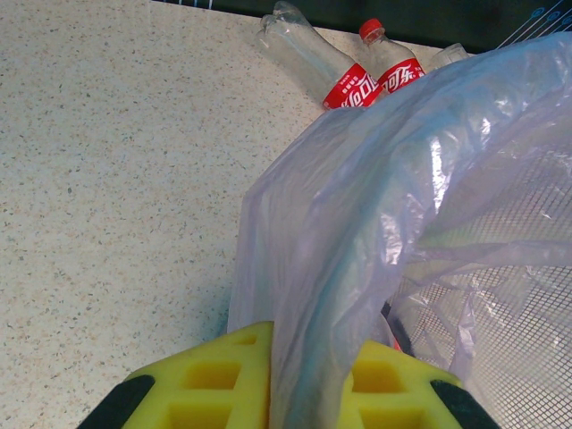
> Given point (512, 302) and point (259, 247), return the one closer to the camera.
point (259, 247)
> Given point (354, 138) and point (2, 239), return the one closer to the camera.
point (354, 138)
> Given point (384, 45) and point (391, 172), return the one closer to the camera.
point (391, 172)
